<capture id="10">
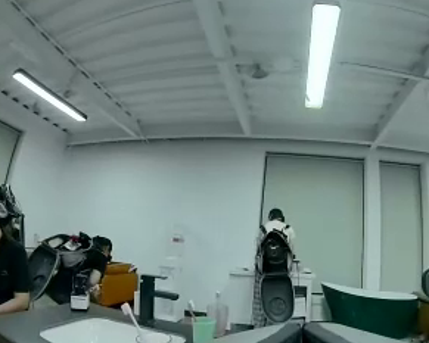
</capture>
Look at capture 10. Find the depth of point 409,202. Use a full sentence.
The depth of point 409,202 is 2.60 m.
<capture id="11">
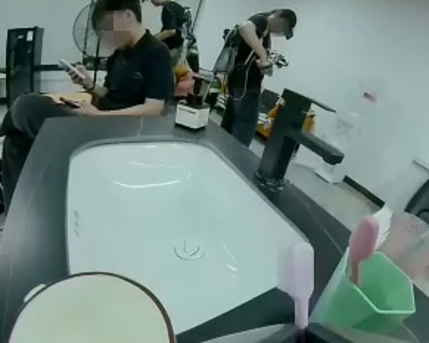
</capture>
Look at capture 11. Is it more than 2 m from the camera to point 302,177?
yes
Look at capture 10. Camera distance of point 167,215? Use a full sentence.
From the lens, point 167,215 is about 3.63 m away.
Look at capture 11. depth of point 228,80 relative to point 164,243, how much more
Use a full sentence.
Compared with point 164,243, point 228,80 is farther from the lens by 1.56 m.
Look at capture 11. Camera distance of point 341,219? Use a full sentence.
Seen from the camera, point 341,219 lies at a depth of 1.74 m.
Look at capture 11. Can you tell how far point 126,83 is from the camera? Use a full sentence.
The estimated depth of point 126,83 from the camera is 1.10 m.
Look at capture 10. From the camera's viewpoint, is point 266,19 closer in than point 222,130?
yes
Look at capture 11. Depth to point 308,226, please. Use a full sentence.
Measured from the camera, point 308,226 is 0.33 m away.
